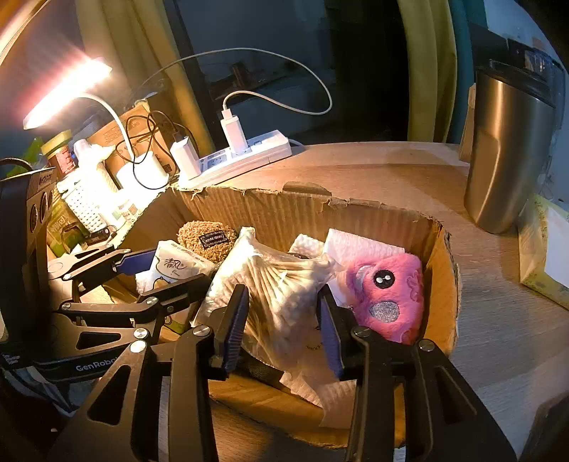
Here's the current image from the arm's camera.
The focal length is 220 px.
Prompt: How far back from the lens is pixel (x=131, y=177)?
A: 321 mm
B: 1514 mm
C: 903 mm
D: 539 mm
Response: A

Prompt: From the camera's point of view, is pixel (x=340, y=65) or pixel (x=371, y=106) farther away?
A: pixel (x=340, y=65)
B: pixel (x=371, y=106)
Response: B

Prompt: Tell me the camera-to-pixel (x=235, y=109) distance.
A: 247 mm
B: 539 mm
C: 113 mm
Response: B

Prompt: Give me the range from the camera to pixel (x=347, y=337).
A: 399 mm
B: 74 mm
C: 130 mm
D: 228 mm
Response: B

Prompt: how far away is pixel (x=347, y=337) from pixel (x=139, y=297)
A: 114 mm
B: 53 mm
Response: A

